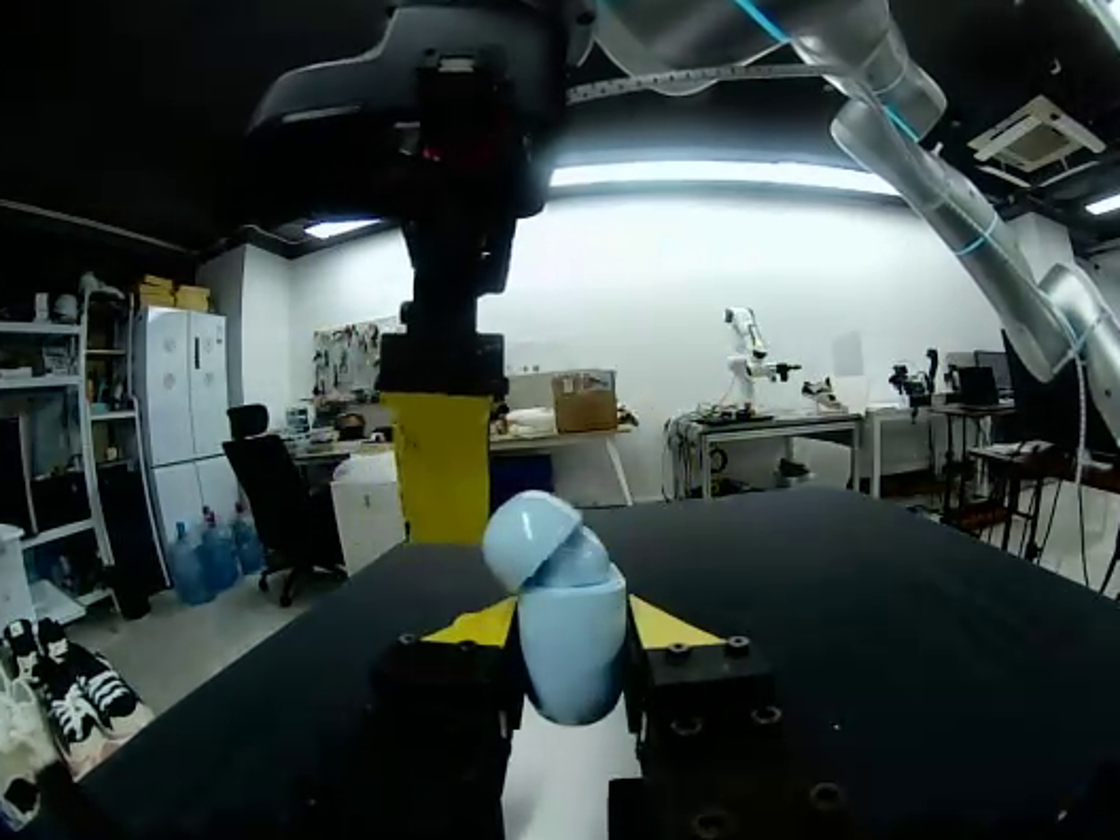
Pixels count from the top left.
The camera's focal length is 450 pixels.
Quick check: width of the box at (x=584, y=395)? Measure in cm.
36 cm.
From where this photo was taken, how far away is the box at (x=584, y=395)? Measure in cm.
253 cm.
